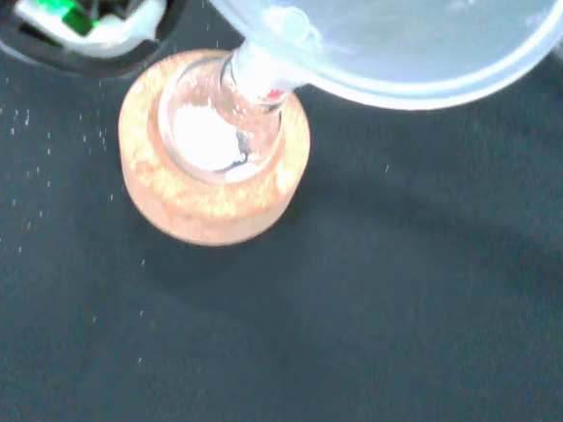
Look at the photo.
pixel (235, 147) depth value (mm) ... 234
the flask at (207, 135) range from camera (mm) ... 230
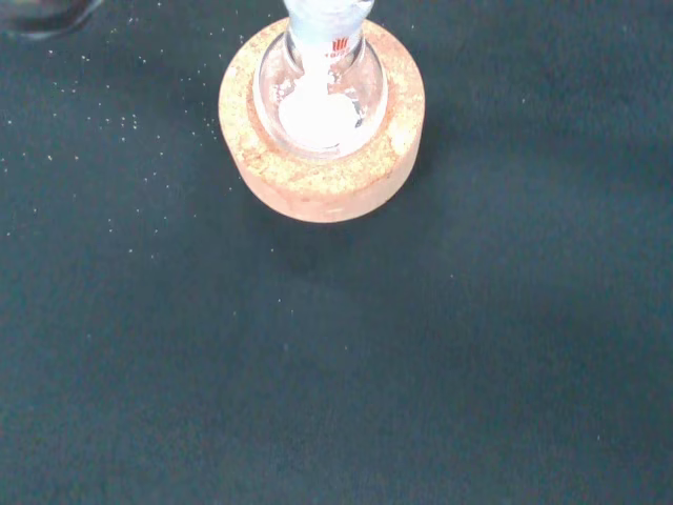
the flask at (321, 100) depth value (mm) ... 229
pixel (423, 419) range from camera (mm) ... 238
